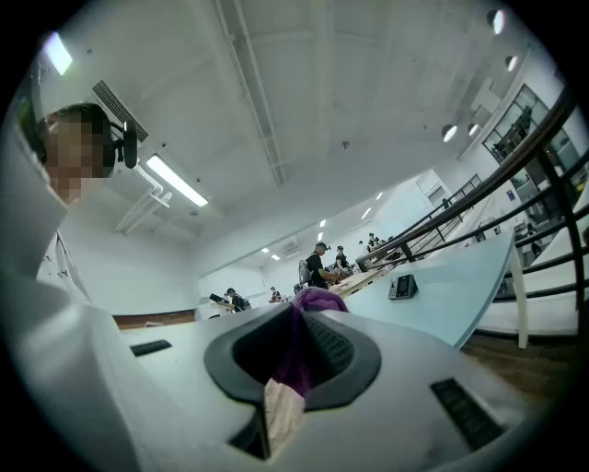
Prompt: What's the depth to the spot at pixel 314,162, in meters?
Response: 3.240 m

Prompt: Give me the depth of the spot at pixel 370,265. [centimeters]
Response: 248.3 cm

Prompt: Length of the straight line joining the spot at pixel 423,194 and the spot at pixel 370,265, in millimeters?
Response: 4259 mm

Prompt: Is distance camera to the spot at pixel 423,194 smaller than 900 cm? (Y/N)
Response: Y

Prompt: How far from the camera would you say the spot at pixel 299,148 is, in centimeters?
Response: 266.0 cm

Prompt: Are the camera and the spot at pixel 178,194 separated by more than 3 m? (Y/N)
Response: N

